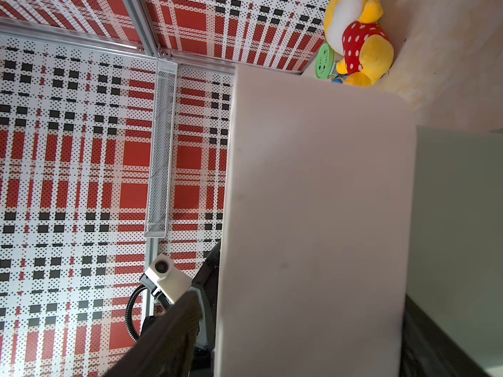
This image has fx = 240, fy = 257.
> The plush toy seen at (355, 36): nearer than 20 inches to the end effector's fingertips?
Yes.
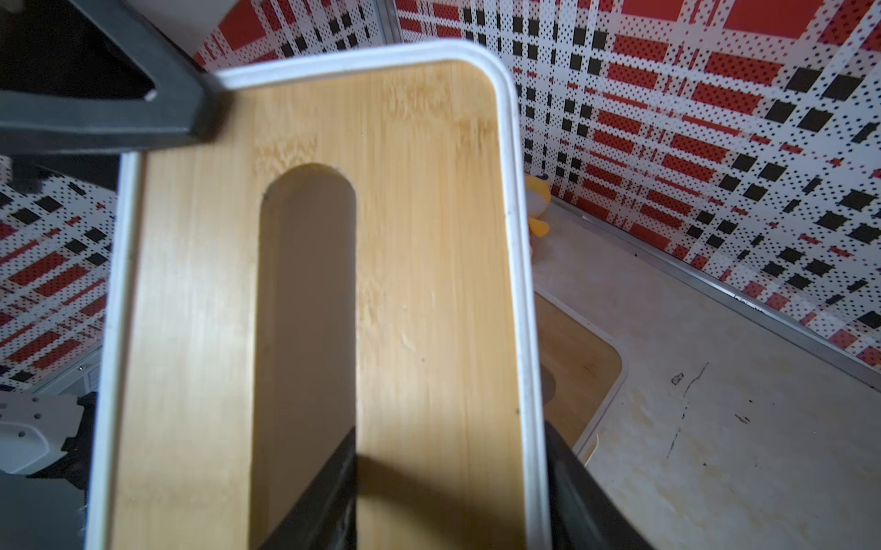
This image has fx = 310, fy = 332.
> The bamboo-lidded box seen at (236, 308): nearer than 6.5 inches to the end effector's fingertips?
Yes.
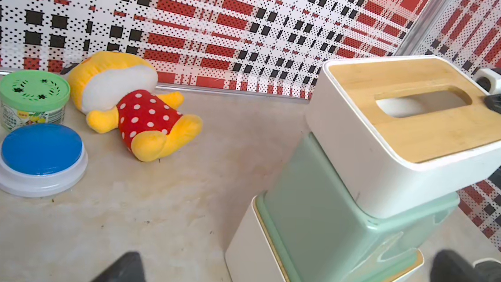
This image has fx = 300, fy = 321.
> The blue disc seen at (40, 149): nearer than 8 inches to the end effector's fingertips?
No.
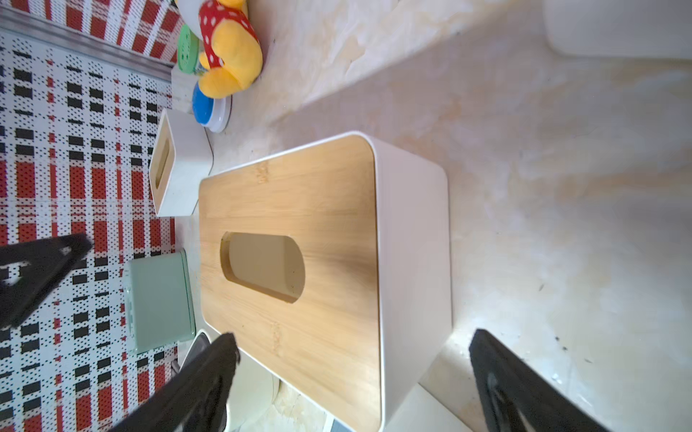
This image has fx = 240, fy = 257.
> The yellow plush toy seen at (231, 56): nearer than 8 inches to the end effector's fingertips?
No.
